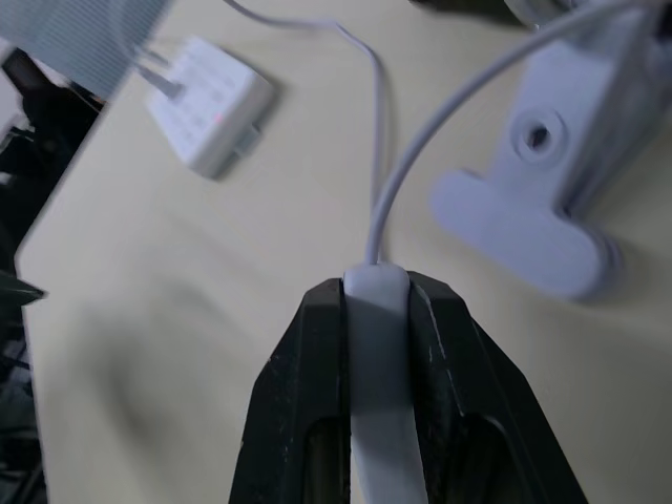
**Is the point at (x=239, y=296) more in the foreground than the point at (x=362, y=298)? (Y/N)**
N.

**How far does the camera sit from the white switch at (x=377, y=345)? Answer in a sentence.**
That's 8.1 cm.

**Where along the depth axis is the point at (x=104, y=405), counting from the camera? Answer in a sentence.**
The depth is 30.7 cm.

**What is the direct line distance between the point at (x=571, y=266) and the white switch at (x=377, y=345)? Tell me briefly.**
About 8.5 cm.

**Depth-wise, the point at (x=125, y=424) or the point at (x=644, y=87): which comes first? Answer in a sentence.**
The point at (x=644, y=87) is closest.

